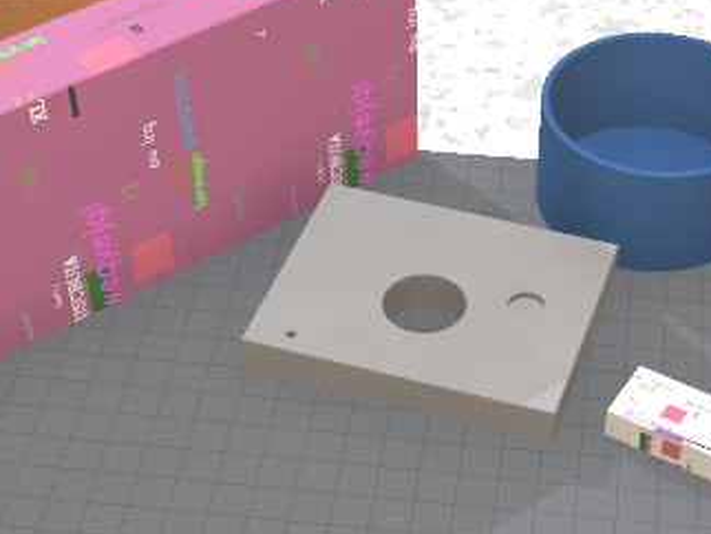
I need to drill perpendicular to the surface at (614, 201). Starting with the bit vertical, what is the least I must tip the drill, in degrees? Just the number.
90
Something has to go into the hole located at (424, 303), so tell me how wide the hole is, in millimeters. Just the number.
36
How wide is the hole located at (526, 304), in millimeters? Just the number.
16
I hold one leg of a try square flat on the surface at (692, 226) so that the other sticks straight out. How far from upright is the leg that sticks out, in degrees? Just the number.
90
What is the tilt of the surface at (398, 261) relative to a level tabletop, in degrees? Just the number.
0
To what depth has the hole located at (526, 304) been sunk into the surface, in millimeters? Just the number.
3
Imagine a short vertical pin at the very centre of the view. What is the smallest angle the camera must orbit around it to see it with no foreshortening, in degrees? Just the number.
43
